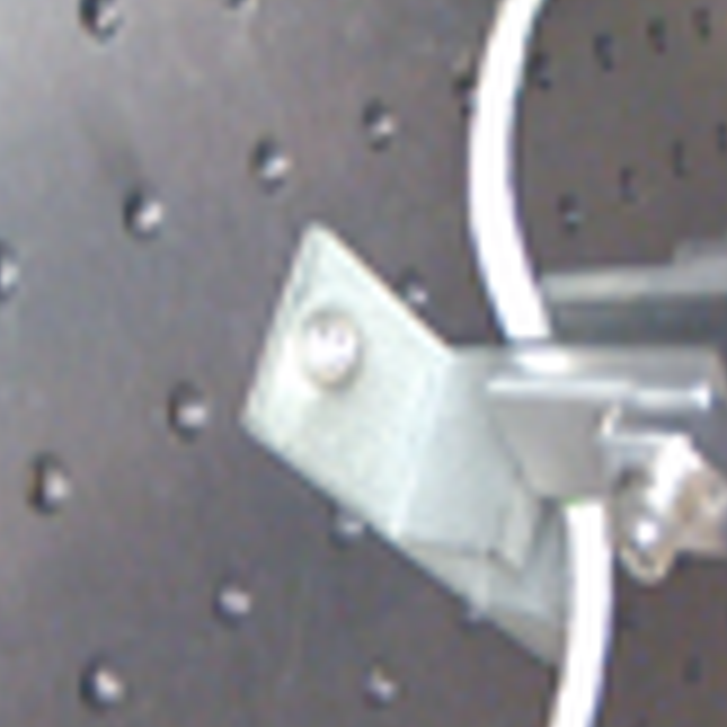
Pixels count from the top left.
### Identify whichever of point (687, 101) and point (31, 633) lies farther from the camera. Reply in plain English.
Point (687, 101) is more distant.

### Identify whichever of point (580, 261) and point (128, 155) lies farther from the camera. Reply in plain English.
Point (580, 261) is more distant.

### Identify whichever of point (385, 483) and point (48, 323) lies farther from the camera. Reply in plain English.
Point (385, 483) is more distant.

